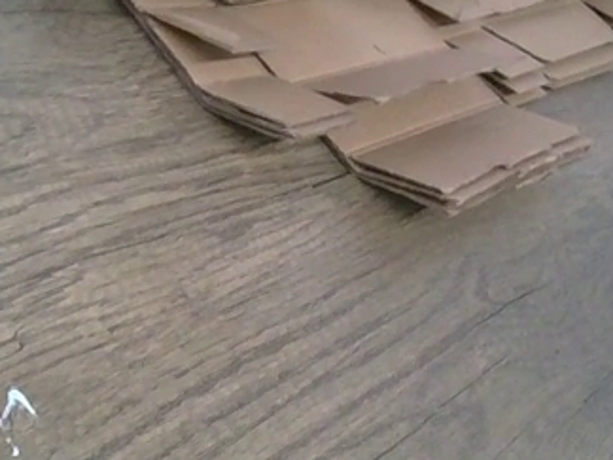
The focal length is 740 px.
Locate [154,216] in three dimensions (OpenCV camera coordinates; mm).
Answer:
(-66, -6, 316)

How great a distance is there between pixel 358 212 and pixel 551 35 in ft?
1.078

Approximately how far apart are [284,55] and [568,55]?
0.958 ft

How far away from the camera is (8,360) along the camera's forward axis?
24.4cm

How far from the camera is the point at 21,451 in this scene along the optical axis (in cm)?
22.8

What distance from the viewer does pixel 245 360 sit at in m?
0.294

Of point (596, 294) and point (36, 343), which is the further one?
point (596, 294)

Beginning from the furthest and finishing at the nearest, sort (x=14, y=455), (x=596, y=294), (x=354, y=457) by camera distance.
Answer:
(x=596, y=294)
(x=354, y=457)
(x=14, y=455)

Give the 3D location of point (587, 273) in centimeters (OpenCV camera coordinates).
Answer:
(16.9, 2.7, 45.8)

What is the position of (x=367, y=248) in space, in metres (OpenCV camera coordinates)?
(0.030, 0.010, 0.373)

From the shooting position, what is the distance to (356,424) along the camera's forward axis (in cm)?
30.2

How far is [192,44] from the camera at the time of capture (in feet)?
1.274

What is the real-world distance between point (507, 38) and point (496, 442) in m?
0.353

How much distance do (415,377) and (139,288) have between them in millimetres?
130

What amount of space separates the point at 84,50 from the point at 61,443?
0.663 feet

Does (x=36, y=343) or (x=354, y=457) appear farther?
(x=354, y=457)

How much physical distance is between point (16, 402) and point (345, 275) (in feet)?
0.545

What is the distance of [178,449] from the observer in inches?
10.08

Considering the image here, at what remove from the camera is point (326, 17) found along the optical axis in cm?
47.0

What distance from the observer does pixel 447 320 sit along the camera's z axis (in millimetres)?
369

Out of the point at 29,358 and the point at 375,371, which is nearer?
the point at 29,358

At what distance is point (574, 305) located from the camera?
43.1 cm

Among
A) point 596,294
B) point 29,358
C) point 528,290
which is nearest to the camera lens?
point 29,358
